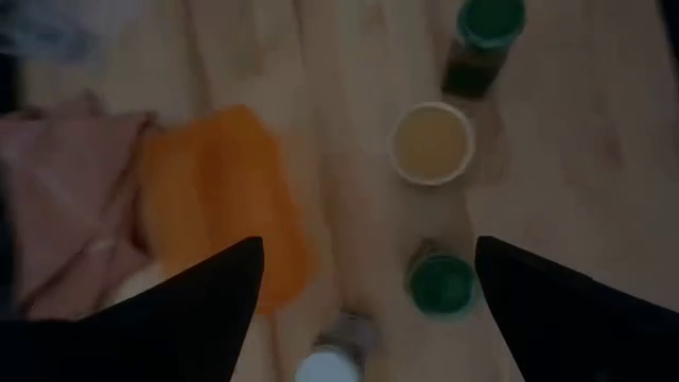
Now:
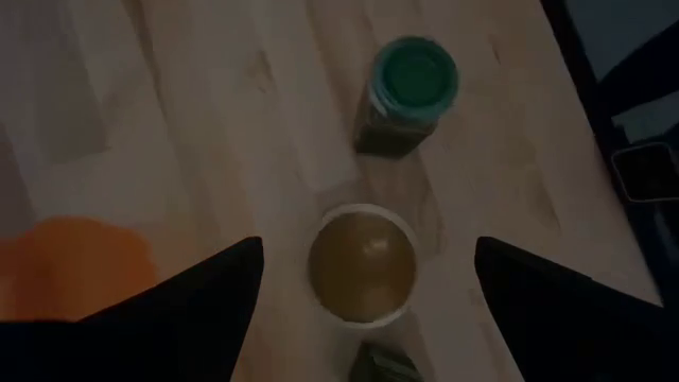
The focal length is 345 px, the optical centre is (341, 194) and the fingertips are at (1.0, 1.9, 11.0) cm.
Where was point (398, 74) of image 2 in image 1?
[478, 14]
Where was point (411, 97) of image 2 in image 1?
[486, 31]
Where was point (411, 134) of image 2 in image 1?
[485, 66]
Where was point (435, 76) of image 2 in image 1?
[508, 11]
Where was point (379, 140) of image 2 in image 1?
[460, 75]
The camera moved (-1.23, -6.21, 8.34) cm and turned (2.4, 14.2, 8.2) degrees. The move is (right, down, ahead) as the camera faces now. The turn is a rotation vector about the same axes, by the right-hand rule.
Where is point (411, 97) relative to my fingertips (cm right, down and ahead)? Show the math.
Match in image 1: (486, 31)
Lens distortion: small
With the camera's turn undone = (486, 31) rotated by (-2.4, -14.2, -8.2) degrees = (370, 46)
Shift in y = 46 - 97 = -51 px
Pixels from centre = 46 - 194 = -148 px
Depth = (focal length * move down - pixels from centre * move ahead) / shift = (345 * (-6.21) - (-148) * 8.34) / (-51) = (-2142.45 - (-1234.32)) / (-51) = -908.13 / (-51) = 17.8 cm
Right of the camera = (x - centre x) * depth / focal length = (411 - 341) * 17.8 / 345 = 3.6 cm
Down from the camera = (y - centre y) * depth / focal length = (97 - 194) * 17.8 / 345 = -5.0 cm
Offset = (right, down, depth) - fingertips = (3.6, -5.0, 17.8) - (1.0, 1.9, 11.0) = (2.6, -6.9, 6.8) cm
Would the fingertips close on that exact spot? no
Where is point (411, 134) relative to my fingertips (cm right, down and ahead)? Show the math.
Match in image 1: (485, 66)
Lens distortion: small
With the camera's turn undone = (485, 66) rotated by (-2.4, -14.2, -8.2) degrees = (374, 78)
Shift in y = 78 - 134 = -56 px
Pixels from centre = 78 - 194 = -116 px
Depth = (focal length * move down - pixels from centre * move ahead) / shift = (345 * (-6.21) - (-116) * 8.34) / (-56) = (-2142.45 - (-967.44)) / (-56) = -1175.01 / (-56) = 21.0 cm
Right of the camera = (x - centre x) * depth / focal length = (411 - 341) * 21.0 / 345 = 4.3 cm
Down from the camera = (y - centre y) * depth / focal length = (134 - 194) * 21.0 / 345 = -3.7 cm
Offset = (right, down, depth) - fingertips = (4.3, -3.7, 21.0) - (1.0, 1.9, 11.0) = (3.3, -5.6, 10.0) cm
Would the fingertips close on that exact spot? no
